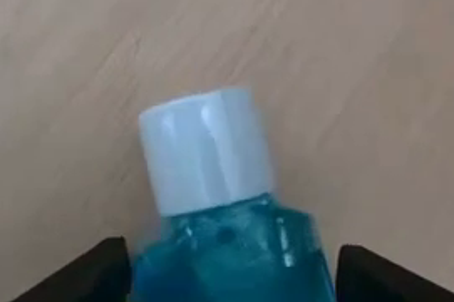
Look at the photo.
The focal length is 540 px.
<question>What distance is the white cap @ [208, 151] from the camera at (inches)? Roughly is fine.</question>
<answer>4 inches</answer>
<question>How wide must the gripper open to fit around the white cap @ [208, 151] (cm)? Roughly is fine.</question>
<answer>2 centimetres</answer>
